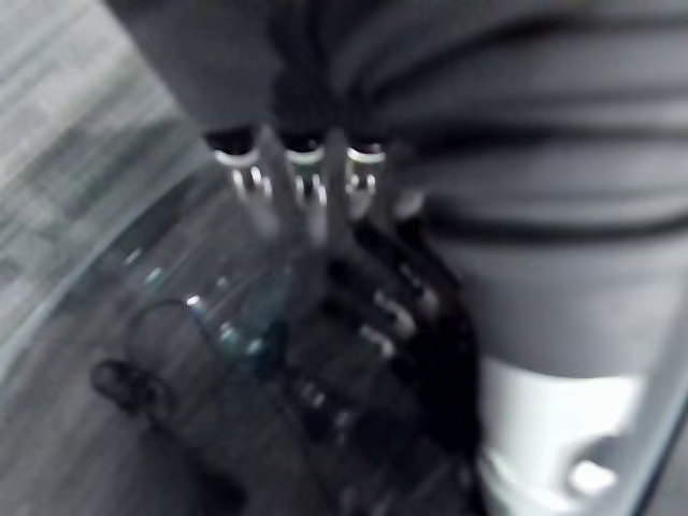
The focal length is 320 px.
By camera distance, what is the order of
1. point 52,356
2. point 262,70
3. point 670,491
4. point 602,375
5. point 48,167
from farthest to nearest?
1. point 48,167
2. point 52,356
3. point 670,491
4. point 262,70
5. point 602,375

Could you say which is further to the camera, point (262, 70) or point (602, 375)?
point (262, 70)

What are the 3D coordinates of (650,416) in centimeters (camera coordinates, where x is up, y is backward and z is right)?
(-4.9, -10.3, 9.7)

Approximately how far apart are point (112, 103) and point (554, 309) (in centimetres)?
65.0

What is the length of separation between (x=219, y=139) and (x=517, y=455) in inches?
4.52

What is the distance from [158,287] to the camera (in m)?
0.325

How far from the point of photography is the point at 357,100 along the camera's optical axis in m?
0.072

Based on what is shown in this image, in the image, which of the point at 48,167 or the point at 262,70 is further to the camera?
the point at 48,167

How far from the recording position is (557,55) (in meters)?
0.042

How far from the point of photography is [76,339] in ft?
1.036

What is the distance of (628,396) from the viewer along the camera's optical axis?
0.061 meters

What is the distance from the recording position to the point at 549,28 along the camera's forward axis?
0.135 ft

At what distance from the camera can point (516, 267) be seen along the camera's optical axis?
6.0cm

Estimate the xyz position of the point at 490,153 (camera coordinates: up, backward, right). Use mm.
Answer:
(18, -54, 23)

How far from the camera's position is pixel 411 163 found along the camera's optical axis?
6.6cm

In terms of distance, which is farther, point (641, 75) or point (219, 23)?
point (219, 23)

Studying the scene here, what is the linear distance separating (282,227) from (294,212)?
0.018 m

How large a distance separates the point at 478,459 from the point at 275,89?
0.108 meters

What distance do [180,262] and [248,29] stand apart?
0.298 meters

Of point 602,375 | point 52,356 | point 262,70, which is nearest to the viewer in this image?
point 602,375

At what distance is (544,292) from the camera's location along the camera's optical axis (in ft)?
0.200

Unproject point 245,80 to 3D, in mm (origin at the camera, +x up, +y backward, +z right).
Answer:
(50, -88, -29)

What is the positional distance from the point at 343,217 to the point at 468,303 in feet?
0.519
